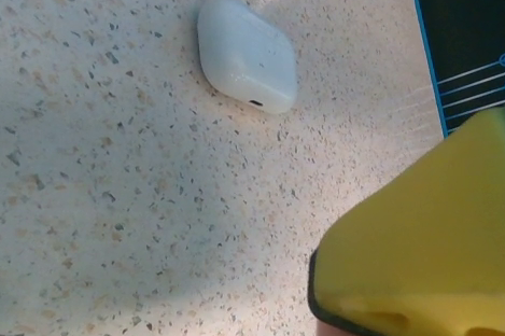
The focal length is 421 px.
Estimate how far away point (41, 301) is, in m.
0.12
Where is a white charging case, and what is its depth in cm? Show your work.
Location: (246, 55)
Endpoints: (197, 23), (297, 95)
Size in the image = √((297 − 197)² + (95 − 23)²) = 123 px
Real size ≈ 5.8 cm
Depth = focal length × real size / size in the image = 421 × 5.8 / 123 = 19.9 cm
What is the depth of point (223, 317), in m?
0.17
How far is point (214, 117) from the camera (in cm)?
19.0
